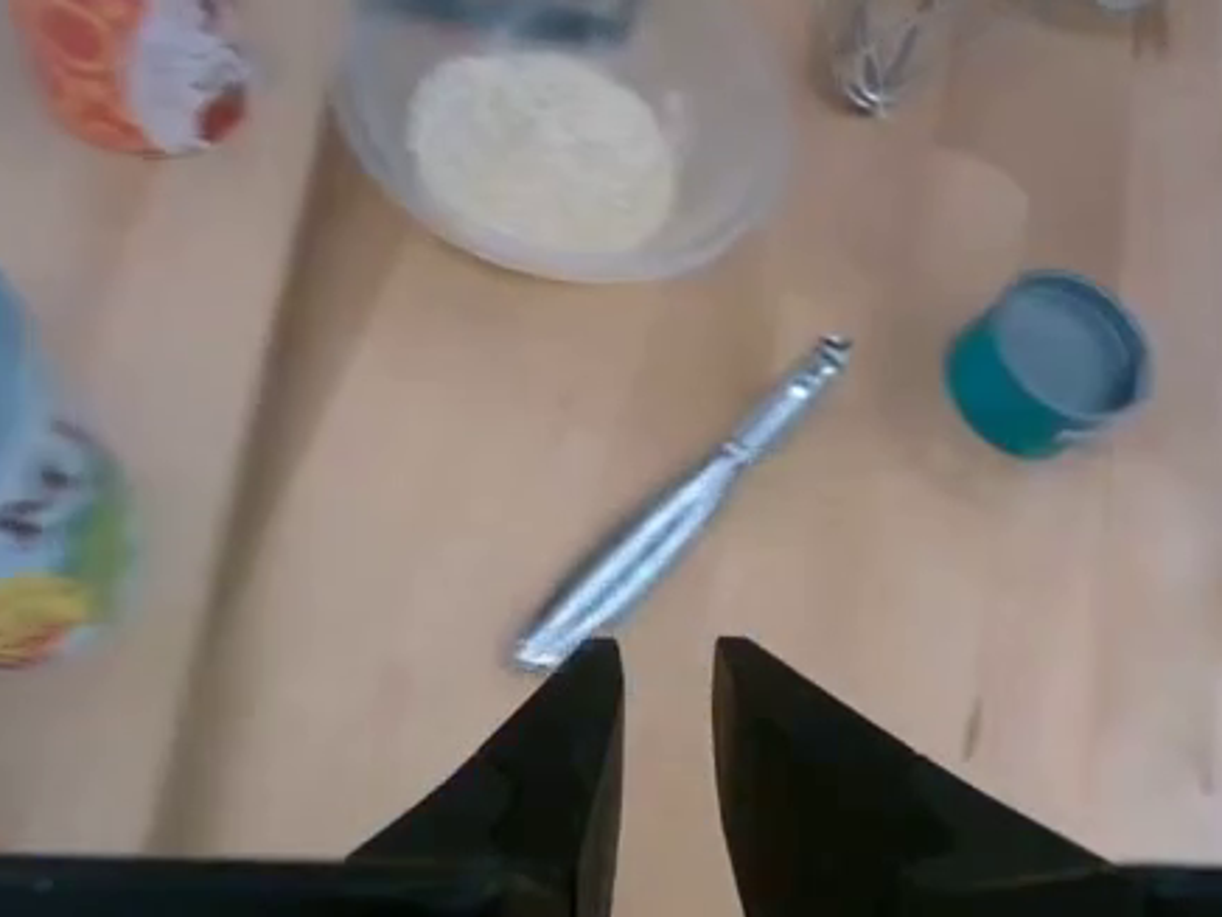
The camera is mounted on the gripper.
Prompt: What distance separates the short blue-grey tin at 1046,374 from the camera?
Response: approx. 33.1 centimetres

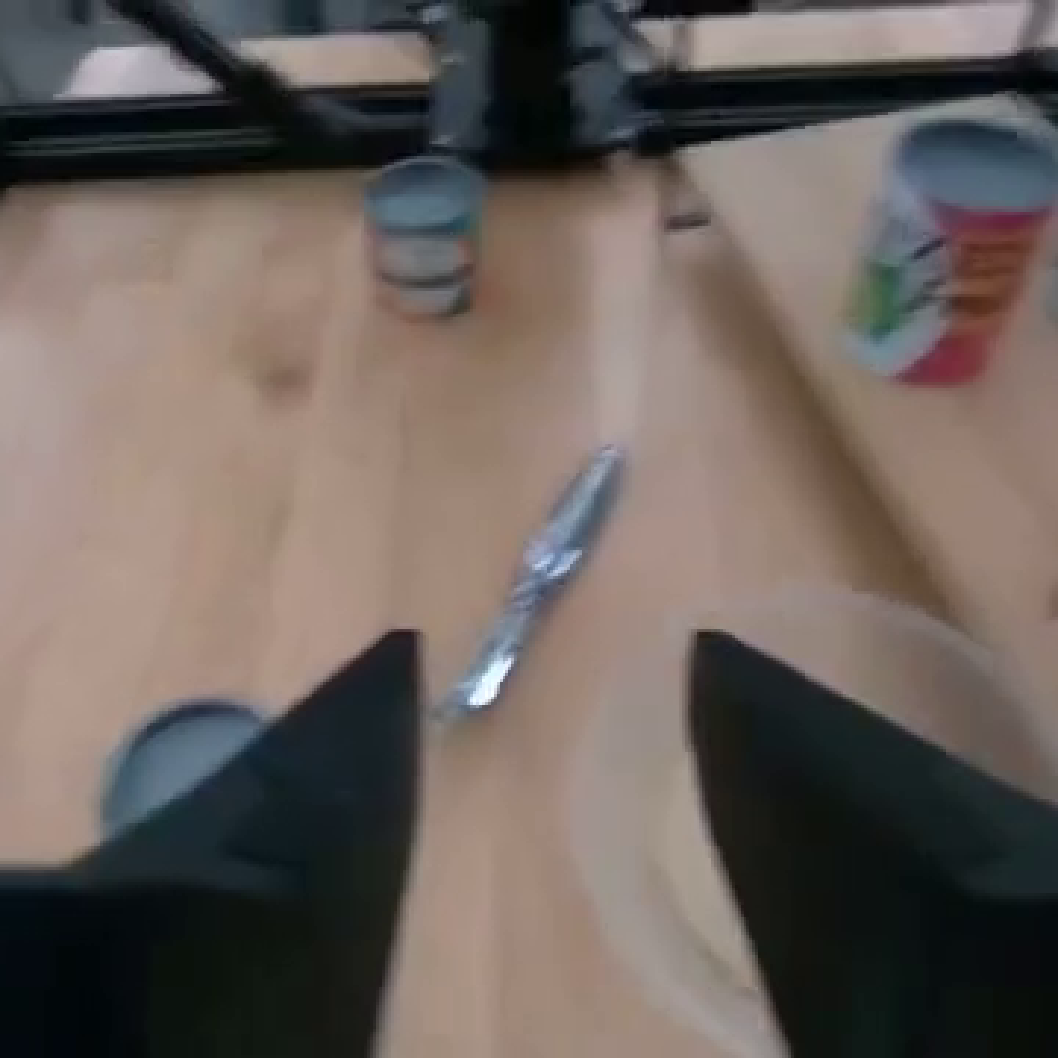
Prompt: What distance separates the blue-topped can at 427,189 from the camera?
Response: approx. 48.8 centimetres

